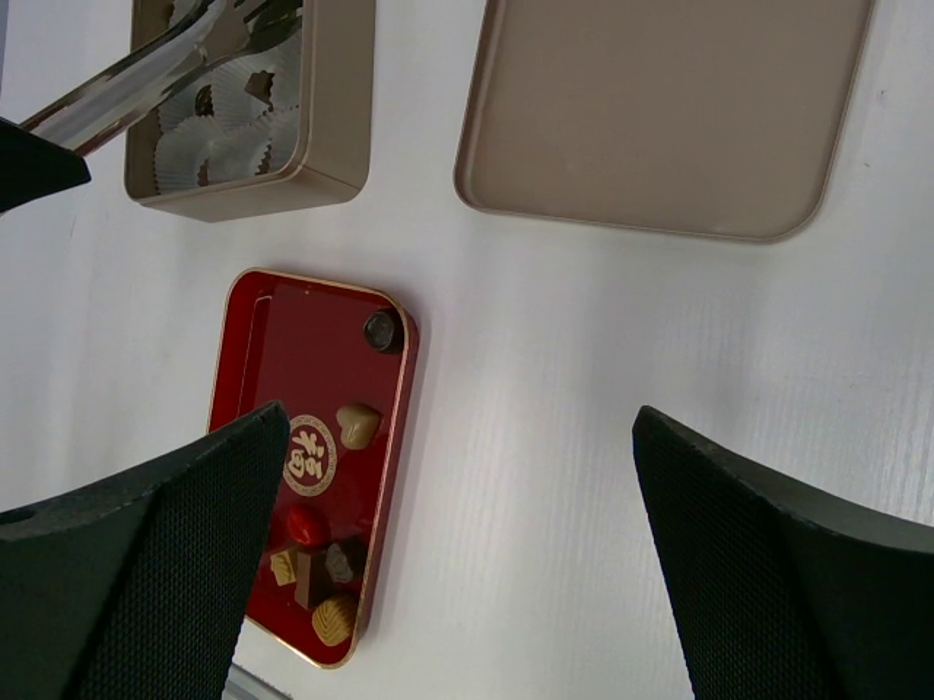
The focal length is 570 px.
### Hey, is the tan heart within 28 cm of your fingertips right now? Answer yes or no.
Yes

